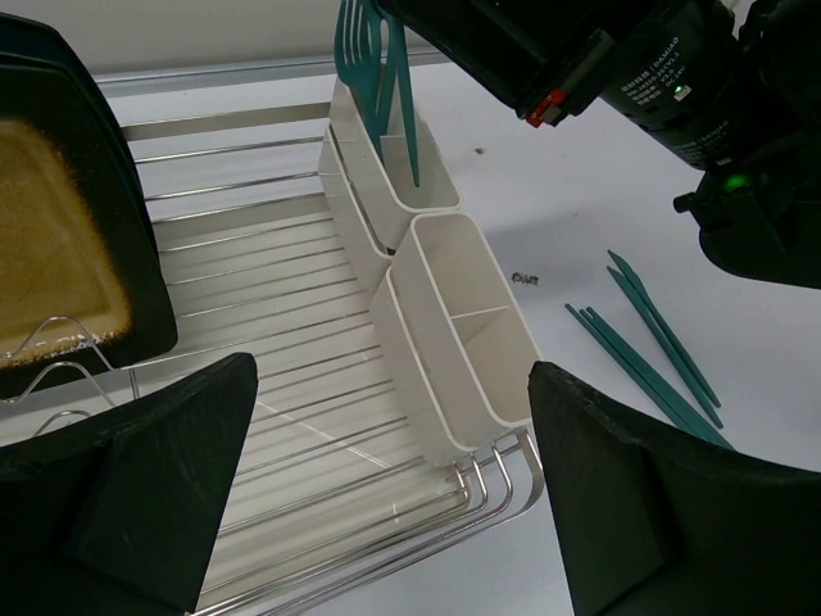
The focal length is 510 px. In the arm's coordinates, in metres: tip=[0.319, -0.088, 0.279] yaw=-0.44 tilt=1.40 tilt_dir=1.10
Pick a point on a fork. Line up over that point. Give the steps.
Fork: pixel (357, 44)
Going straight down, the gripper lands at: (334, 502)
Offset right in the picture ≈ -0.019 m (as if seen from straight overhead; perspective puts the point's pixel right of the landing spot)
Offset up in the picture ≈ 0.202 m
Picture right, in the arm's axes = (cos(yaw), sin(yaw)) = (cos(-0.44), sin(-0.44)) = (0.905, -0.426)
Picture up, in the arm's axes = (-sin(yaw), cos(yaw)) = (0.426, 0.905)
Move = offset right × picture right + offset up × picture up = -0.019 × (0.905, -0.426) + 0.202 × (0.426, 0.905) = (0.069, 0.191) m
Goal = tip + move = (0.319, -0.088) + (0.069, 0.191) = (0.388, 0.103) m
Distance to move = √(0.069² + 0.191²) = 0.203 m
Lined up before the move (within 0.02 m)? 0.203 ≥ 0.02, so no
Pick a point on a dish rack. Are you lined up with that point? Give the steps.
Dish rack: pixel (277, 266)
Going straight down, the gripper lands at: (334, 502)
Offset right in the picture ≈ -0.064 m
Offset up in the picture ≈ 0.186 m
Picture right, in the arm's axes = (cos(yaw), sin(yaw)) = (cos(-0.44), sin(-0.44)) = (0.905, -0.426)
Picture up, in the arm's axes = (-sin(yaw), cos(yaw)) = (0.426, 0.905)
Move = offset right × picture right + offset up × picture up = -0.064 × (0.905, -0.426) + 0.186 × (0.426, 0.905) = (0.021, 0.196) m
Goal = tip + move = (0.319, -0.088) + (0.021, 0.196) = (0.340, 0.108) m
Distance to move = √(0.021² + 0.196²) = 0.197 m
Lined up (within 0.02 m)? 0.197 ≥ 0.02, so no
